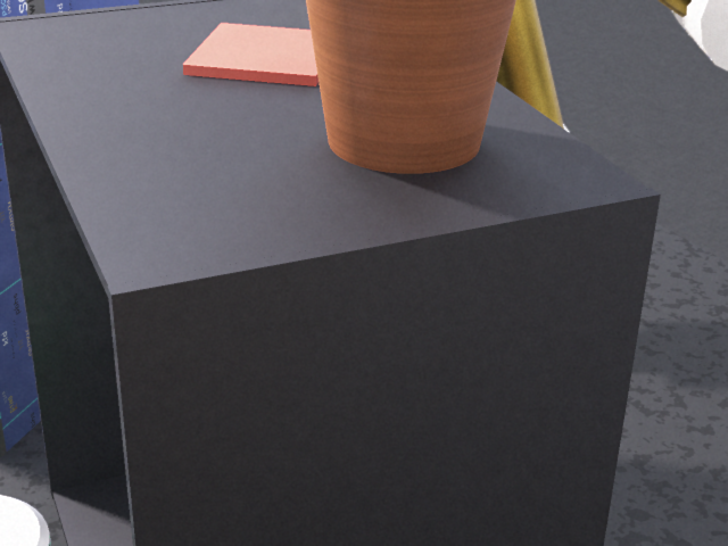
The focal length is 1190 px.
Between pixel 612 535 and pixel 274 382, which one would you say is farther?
pixel 612 535

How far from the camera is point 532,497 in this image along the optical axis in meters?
0.484

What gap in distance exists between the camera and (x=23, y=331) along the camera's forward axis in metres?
0.763

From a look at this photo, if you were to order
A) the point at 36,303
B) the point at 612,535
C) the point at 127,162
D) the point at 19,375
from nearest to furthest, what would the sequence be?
the point at 127,162
the point at 36,303
the point at 612,535
the point at 19,375

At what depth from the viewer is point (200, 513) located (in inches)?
16.44

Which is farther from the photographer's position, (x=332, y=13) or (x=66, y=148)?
(x=66, y=148)

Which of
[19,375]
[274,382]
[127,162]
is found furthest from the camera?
[19,375]

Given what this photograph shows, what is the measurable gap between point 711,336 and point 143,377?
63.5cm

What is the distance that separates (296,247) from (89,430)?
0.376 metres

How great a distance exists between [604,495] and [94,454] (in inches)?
13.97

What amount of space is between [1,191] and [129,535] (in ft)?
0.718

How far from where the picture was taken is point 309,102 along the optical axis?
1.654 feet

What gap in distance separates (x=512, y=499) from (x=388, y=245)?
141 millimetres

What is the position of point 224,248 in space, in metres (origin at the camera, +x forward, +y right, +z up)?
(0.391, -0.046, 0.008)

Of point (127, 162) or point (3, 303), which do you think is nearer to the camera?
point (127, 162)

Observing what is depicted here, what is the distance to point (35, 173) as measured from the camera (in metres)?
0.632

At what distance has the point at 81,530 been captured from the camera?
70.4 centimetres

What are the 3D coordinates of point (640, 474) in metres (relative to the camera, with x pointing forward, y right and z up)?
(0.769, 0.180, -0.131)

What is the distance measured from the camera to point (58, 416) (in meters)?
0.710

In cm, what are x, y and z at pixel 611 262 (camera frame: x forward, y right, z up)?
(43.9, 9.2, 0.4)

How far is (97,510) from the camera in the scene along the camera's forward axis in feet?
2.362

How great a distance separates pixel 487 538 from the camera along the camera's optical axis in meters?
0.484

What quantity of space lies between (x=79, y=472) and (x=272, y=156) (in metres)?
0.356
